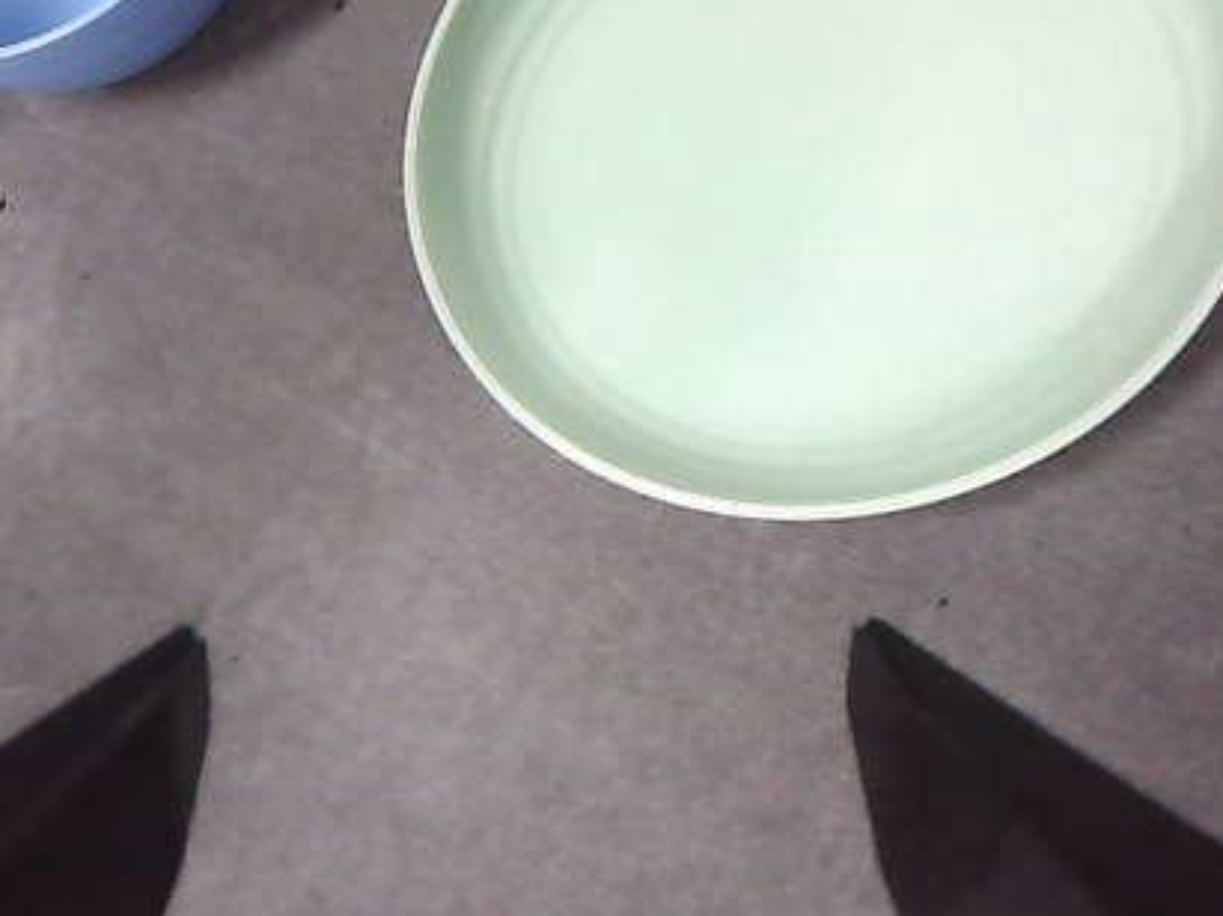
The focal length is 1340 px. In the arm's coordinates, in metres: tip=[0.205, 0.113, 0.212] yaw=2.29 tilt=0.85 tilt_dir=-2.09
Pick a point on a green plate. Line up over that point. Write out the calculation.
Green plate: at (840, 120)
Spot straight below the gripper: (824, 829)
Offset right in the image ≈ 0.019 m
Offset up in the image ≈ 0.168 m
Image right, in the arm's axes = (cos(yaw), sin(yaw)) = (cos(2.29), sin(2.29)) = (-0.659, 0.752)
Image up, in the arm's axes = (-sin(yaw), cos(yaw)) = (-0.752, -0.659)
Move = offset right × image right + offset up × image up = 0.019 × (-0.659, 0.752) + 0.168 × (-0.752, -0.659) = (-0.139, -0.096) m
Goal = tip + move = (0.205, 0.113) + (-0.139, -0.096) = (0.066, 0.017) m
Length of the move = √((-0.139)² + (-0.096)²) = 0.169 m
Lined up to begin with (within 0.02 m)? 0.169 ≥ 0.02, so no
